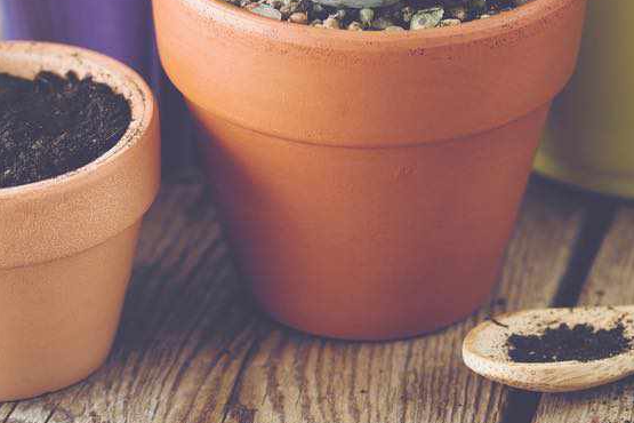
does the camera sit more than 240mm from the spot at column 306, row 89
yes
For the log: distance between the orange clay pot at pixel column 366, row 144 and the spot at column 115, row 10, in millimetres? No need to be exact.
I'd say 98mm.
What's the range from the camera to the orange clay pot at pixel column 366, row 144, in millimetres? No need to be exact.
Maybe 523mm.
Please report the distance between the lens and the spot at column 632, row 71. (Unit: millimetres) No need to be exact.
The camera is 582mm from the spot at column 632, row 71.
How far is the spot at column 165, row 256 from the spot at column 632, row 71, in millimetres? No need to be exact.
115mm
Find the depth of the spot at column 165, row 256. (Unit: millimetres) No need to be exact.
Roughly 586mm from the viewpoint.
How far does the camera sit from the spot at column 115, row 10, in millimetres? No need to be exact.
I'd say 597mm.
